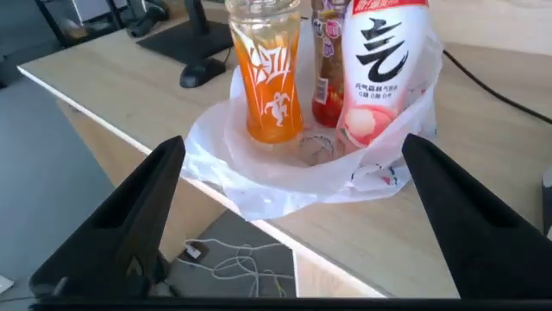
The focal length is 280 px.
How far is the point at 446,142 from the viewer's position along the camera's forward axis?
1.067ft

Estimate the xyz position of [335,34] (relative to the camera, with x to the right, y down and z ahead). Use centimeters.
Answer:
(5.7, -11.6, 26.8)

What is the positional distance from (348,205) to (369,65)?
13.5 cm

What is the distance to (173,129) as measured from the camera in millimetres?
416

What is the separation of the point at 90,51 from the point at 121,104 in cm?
32.8

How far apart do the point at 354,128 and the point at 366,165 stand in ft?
0.111

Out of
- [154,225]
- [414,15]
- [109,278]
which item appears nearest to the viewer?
[109,278]

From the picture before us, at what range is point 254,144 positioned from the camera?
0.304m

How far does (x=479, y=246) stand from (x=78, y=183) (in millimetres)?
1966

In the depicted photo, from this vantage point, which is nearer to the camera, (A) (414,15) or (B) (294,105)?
(A) (414,15)

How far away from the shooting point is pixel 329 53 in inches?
11.20

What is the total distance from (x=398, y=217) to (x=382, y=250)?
37mm

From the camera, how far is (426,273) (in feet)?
0.734

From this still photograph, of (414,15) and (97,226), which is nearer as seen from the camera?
(97,226)

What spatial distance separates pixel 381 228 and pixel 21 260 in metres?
1.726

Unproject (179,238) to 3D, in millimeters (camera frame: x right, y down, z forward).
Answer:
(-418, 363, 1237)

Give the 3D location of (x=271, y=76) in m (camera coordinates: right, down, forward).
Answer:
(-0.004, -0.075, 0.268)

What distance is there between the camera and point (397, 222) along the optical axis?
0.839 ft

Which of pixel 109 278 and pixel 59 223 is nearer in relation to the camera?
pixel 109 278

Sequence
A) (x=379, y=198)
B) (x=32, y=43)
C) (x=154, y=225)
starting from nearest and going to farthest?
(x=154, y=225)
(x=379, y=198)
(x=32, y=43)

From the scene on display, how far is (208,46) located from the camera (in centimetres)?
60.5

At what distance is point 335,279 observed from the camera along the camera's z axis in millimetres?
247

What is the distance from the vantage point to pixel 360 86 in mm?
213
